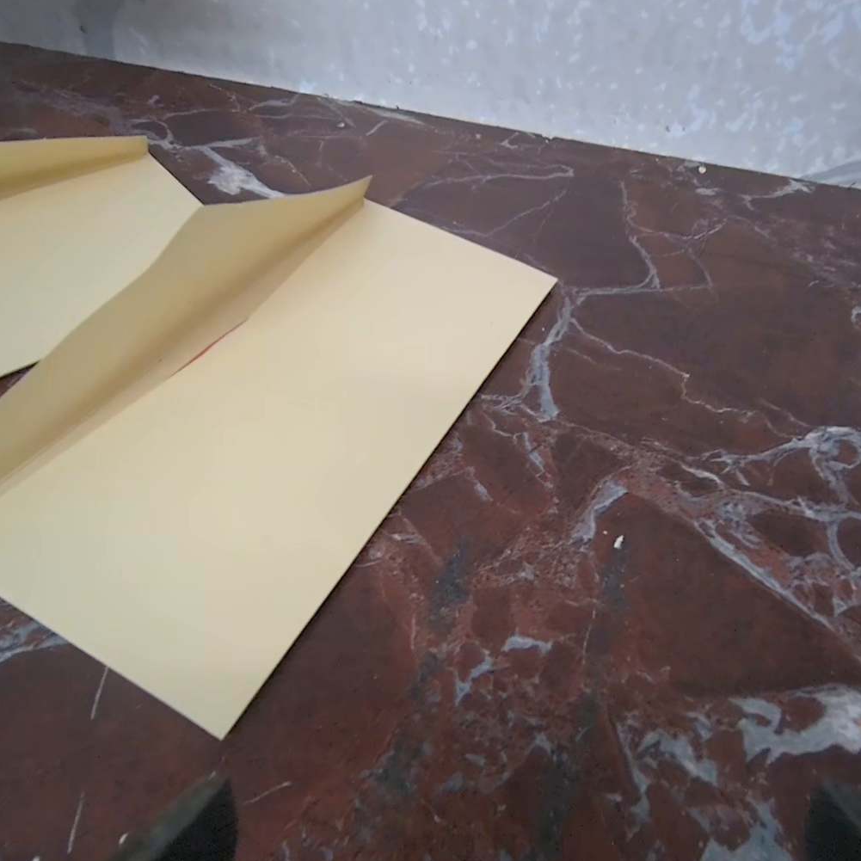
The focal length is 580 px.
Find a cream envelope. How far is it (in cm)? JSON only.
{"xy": [165, 496], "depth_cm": 18.8}
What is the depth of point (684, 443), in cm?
23.4
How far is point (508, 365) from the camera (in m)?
0.246
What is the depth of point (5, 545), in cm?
17.2
